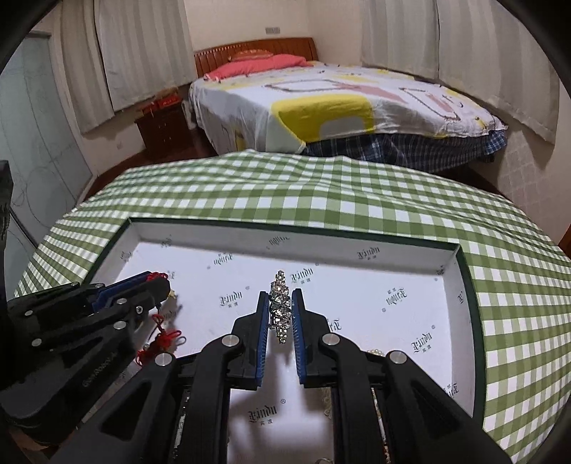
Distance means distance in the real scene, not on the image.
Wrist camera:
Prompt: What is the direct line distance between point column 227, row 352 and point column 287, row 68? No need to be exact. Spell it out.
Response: eighty-two inches

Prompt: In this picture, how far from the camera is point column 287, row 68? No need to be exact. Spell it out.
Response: fifty-seven inches

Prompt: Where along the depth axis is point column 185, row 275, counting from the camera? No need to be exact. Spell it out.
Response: seven inches

